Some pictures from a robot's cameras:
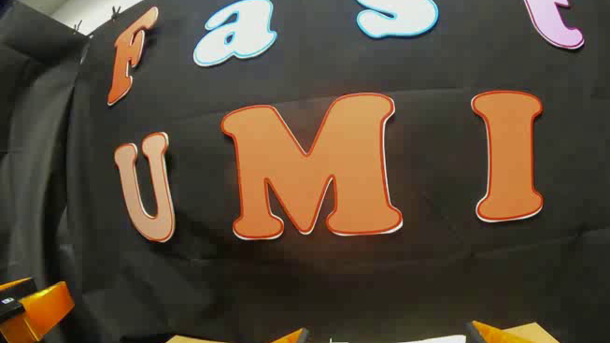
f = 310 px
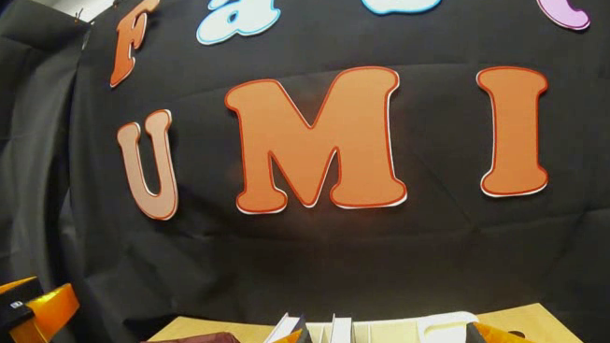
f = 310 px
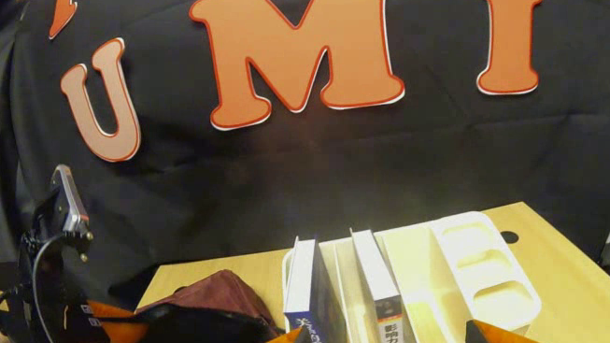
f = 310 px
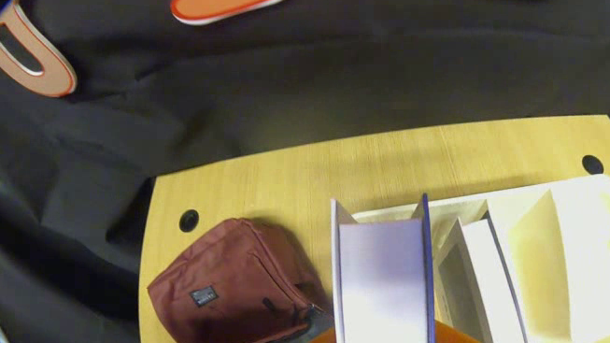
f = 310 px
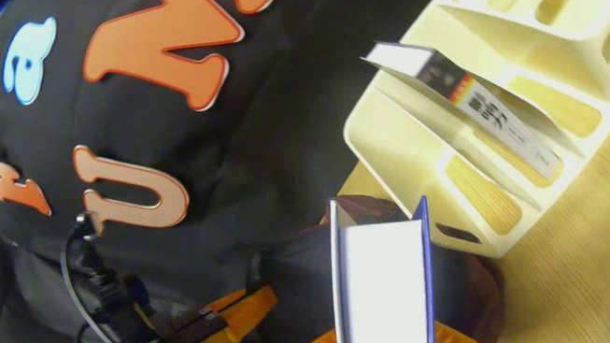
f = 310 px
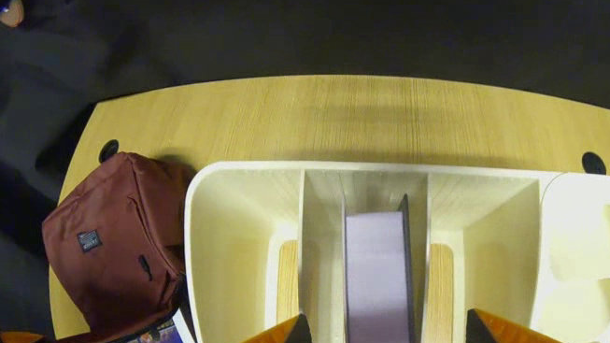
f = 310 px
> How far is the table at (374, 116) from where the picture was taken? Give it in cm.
41.1 cm
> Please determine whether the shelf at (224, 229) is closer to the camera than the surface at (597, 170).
yes
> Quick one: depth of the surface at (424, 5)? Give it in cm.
23.1 cm
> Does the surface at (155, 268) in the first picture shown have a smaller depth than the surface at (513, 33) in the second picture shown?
no
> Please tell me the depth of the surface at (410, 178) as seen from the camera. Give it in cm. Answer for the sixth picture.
18.5 cm
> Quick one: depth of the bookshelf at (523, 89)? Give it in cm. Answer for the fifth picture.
33.6 cm
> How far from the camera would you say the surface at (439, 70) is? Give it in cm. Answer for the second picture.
48.1 cm
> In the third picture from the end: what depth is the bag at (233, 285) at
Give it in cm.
40.3 cm
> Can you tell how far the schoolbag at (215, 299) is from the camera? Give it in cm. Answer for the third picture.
49.2 cm
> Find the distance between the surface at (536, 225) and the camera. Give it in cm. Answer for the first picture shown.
47.7 cm
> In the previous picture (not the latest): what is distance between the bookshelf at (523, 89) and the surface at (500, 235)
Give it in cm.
24.7 cm
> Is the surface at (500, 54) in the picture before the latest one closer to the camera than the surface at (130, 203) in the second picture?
yes
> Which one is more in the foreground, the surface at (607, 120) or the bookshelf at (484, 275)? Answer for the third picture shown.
the bookshelf at (484, 275)
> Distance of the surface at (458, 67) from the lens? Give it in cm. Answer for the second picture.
47.1 cm
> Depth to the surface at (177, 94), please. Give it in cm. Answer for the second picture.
63.0 cm
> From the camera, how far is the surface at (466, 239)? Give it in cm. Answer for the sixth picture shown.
29.5 cm
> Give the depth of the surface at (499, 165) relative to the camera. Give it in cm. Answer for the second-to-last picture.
34.3 cm
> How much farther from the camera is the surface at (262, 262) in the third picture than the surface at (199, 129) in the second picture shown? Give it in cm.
9.5 cm
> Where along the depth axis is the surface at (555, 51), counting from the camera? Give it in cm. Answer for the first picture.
43.1 cm
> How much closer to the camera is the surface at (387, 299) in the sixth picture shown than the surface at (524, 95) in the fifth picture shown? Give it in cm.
21.9 cm
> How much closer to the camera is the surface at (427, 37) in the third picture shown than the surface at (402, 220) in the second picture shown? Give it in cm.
11.5 cm
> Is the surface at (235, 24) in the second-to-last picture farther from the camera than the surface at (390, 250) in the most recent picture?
yes
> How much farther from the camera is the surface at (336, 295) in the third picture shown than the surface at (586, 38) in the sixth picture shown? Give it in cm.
31.8 cm
